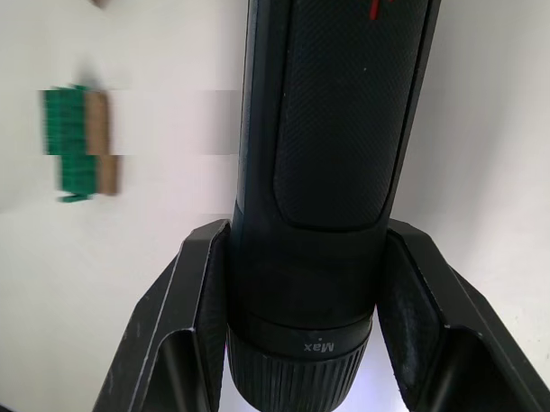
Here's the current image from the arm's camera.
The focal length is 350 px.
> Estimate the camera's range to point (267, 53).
0.064 meters
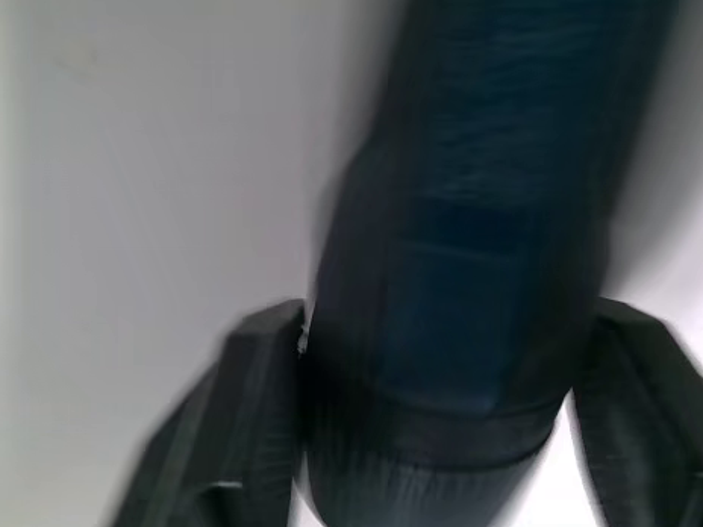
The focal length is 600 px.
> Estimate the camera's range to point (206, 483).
0.062 meters
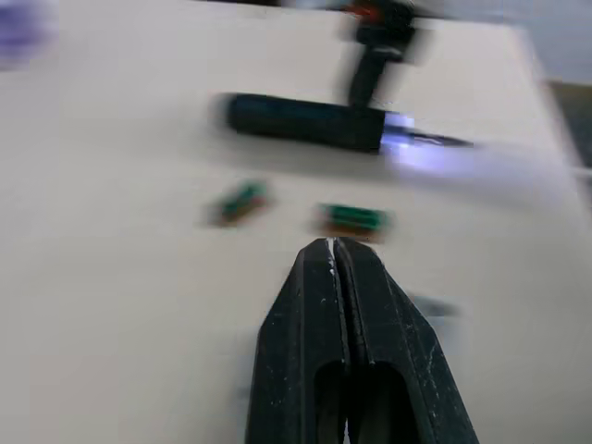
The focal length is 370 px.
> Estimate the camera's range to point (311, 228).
0.261 meters
